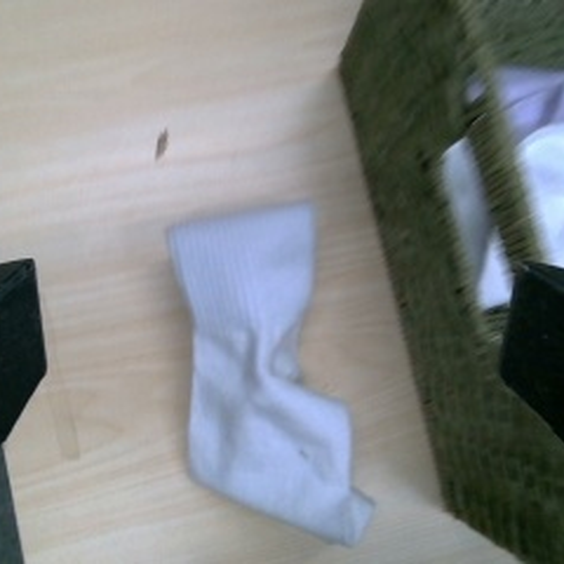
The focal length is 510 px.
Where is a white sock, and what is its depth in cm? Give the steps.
Position in the image: (269, 431)
Endpoints: (226, 218), (289, 522)
Size in the image = √((289 - 226)² + (522 - 218)²) = 310 px
Actual size ≈ 15.1 cm
Distance = focal length · actual size / size in the image = 510 · 15.1 / 310 = 24.8 cm
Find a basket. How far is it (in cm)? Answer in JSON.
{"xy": [426, 43], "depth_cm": 19.8}
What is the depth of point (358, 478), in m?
0.27
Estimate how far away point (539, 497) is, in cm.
18.9
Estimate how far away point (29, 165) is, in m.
0.28
